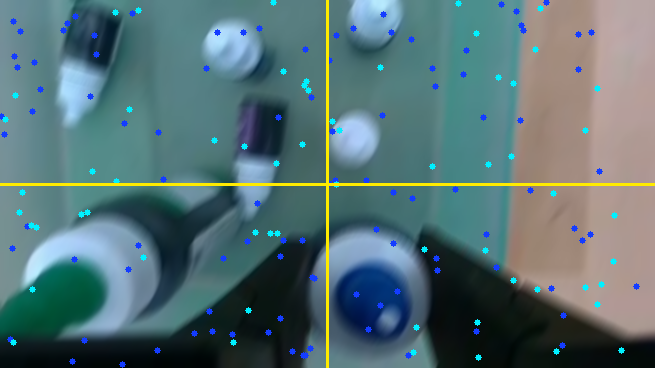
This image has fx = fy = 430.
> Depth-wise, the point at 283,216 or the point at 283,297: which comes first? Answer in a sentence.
The point at 283,297 is in front.
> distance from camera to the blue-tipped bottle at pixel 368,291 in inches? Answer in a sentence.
I'd estimate 3.3 in.
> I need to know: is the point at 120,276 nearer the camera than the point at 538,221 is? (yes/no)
yes
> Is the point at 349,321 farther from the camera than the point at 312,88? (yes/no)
no
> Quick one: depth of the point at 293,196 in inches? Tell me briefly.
Roughly 7.2 in.
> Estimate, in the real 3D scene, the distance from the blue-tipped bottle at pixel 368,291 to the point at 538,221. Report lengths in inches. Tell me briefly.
Estimated: 4.7 in.
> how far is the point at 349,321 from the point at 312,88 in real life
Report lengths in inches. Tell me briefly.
4.5 in or so.
